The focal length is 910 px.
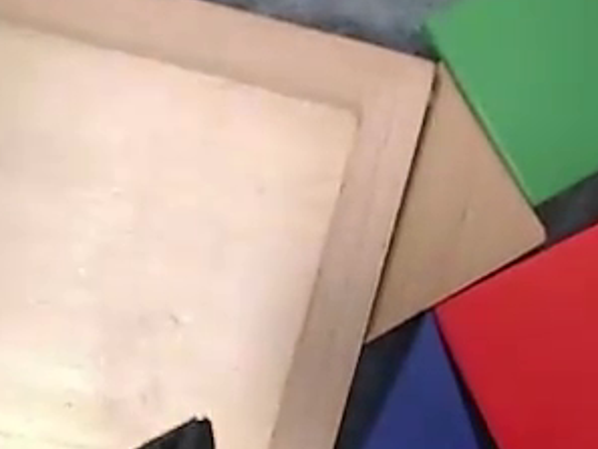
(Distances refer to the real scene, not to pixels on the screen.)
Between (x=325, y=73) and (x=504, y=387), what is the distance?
60mm

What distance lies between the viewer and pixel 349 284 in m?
0.150

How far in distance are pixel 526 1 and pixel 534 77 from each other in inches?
0.48

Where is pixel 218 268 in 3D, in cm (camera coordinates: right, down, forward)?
(-1.4, 0.8, 16.0)

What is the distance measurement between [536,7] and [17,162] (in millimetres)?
92

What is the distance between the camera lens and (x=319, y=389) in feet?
0.494

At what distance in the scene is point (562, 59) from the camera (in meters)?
0.152

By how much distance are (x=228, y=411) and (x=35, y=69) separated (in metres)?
0.069

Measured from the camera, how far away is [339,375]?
0.491 ft

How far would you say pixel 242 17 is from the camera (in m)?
0.155

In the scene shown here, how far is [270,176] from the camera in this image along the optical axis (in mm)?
160

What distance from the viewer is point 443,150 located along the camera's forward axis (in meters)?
0.155

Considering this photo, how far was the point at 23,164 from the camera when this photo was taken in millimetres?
162

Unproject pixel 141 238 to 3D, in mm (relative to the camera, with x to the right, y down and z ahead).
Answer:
(-28, 3, 161)

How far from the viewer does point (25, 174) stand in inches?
6.36

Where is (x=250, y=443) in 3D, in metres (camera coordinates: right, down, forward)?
(-0.008, 0.039, 0.157)

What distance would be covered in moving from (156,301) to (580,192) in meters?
0.076
